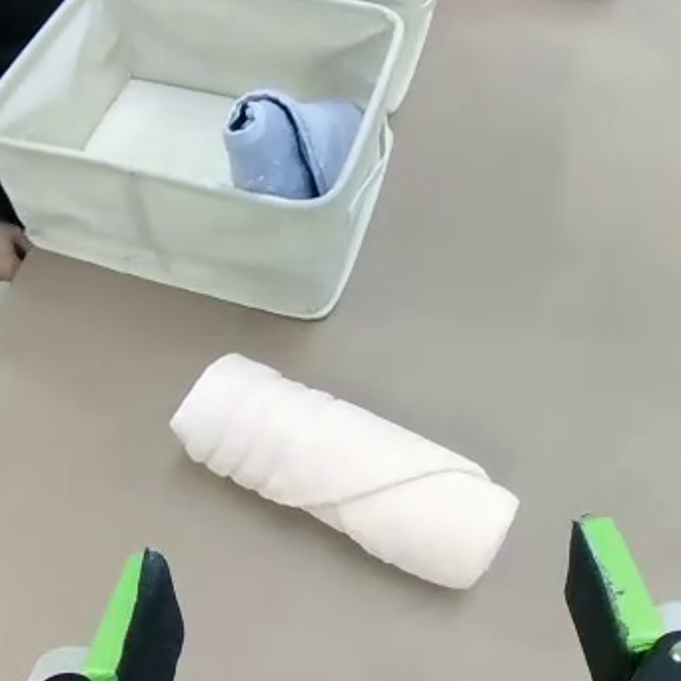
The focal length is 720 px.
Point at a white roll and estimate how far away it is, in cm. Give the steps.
Location: (308, 450)
Endpoints: (191, 392), (500, 547)
Size in pixels = sqrt((500 - 191)^2 + (547 - 392)^2) = 346 px
Real size ≈ 21.5 cm
Distance = focal length * real size / size in pixels = 720 * 21.5 / 346 = 44.7 cm
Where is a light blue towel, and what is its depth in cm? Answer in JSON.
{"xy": [286, 144], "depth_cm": 45.2}
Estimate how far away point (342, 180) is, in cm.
44.3
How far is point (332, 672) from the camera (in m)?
0.450
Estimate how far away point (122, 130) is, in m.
0.650
